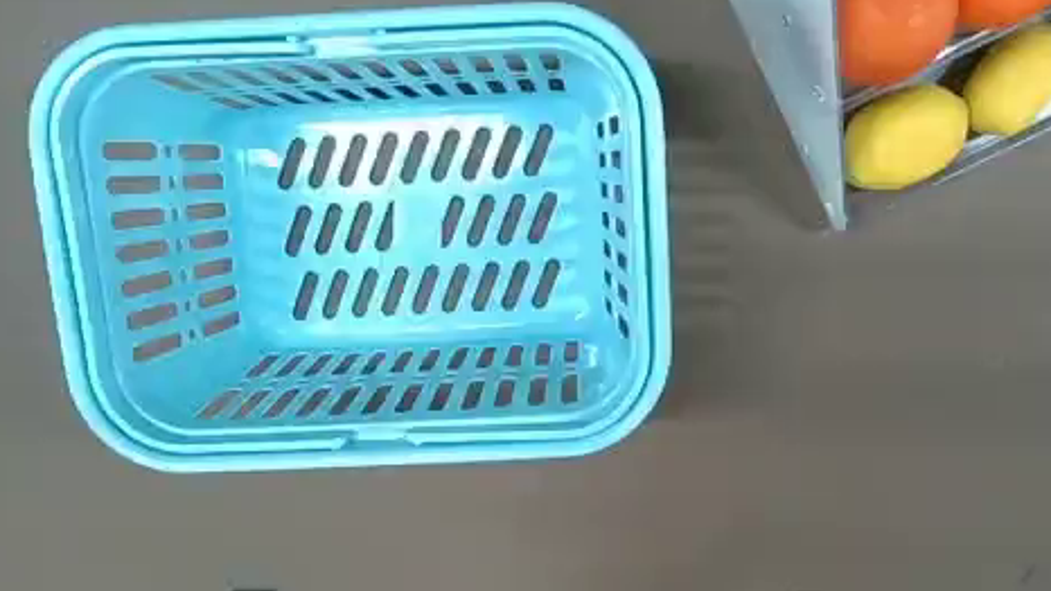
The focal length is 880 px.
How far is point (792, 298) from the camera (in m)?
0.63
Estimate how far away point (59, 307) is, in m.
0.45
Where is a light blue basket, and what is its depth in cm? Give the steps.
Location: (348, 23)
Edges: (47, 257), (668, 223)
Size in pixels = √((668 - 47)² + (257 - 223)²) = 622 px
Actual size ≈ 32.1 cm
Depth = focal length · actual size / size in pixels = 880 · 32.1 / 622 = 45.4 cm
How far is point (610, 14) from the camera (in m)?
0.60
